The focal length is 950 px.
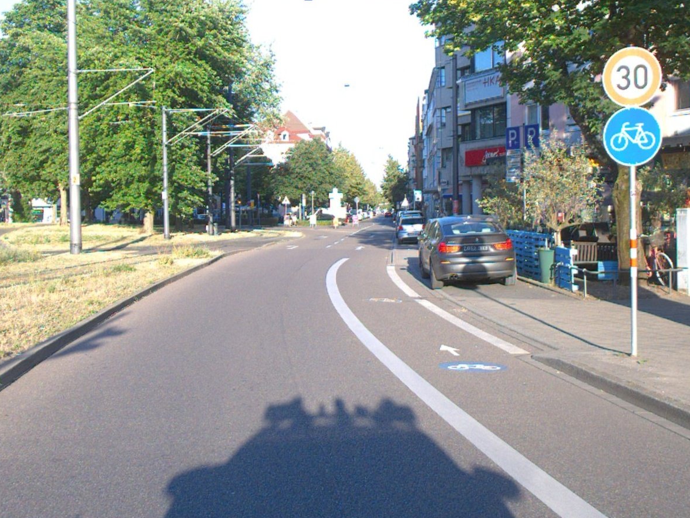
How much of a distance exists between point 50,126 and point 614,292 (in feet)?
172

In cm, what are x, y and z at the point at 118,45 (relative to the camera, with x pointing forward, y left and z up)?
(5304, 1283, 1153)

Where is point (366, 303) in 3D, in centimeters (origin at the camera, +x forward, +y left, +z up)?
(1733, -38, -78)

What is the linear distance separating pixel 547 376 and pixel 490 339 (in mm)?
2954

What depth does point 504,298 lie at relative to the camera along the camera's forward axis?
17995mm

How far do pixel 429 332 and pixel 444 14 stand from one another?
12354 millimetres

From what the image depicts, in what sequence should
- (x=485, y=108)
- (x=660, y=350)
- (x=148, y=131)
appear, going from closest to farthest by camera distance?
(x=660, y=350), (x=148, y=131), (x=485, y=108)

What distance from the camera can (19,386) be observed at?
8.56 meters

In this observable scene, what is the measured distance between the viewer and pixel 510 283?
2106 cm

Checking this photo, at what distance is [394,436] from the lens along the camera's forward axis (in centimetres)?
683

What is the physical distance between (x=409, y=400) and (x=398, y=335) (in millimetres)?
4630

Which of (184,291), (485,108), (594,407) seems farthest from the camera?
(485,108)

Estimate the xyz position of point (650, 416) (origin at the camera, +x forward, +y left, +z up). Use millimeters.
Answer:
(7700, -2443, -1193)

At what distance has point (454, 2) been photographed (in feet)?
67.2

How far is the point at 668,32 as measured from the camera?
18.4 m

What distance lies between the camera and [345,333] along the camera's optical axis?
12801mm

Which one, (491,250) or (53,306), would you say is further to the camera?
(491,250)

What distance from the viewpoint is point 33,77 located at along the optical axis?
207 ft

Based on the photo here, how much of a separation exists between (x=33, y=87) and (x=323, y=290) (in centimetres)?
4897

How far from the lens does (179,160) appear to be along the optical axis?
55511 mm

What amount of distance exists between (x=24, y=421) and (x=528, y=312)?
1011 centimetres

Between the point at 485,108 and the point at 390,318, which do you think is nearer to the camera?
the point at 390,318

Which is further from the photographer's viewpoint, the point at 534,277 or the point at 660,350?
the point at 534,277
